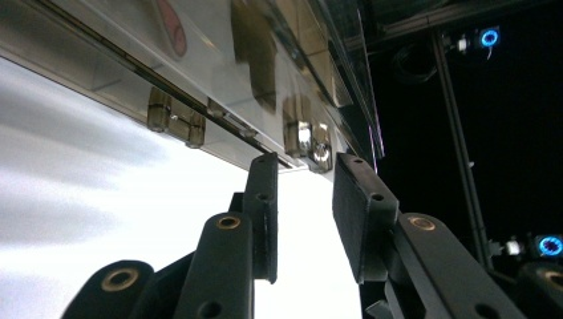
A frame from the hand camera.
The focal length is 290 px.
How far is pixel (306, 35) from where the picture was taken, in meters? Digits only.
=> 0.084
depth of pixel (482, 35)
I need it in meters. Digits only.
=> 1.279
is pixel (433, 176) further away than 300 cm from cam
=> no
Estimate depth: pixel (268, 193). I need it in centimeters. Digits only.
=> 7.9
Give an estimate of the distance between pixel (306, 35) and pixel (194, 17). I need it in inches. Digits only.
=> 1.3
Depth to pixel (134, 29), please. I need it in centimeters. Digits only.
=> 8.2
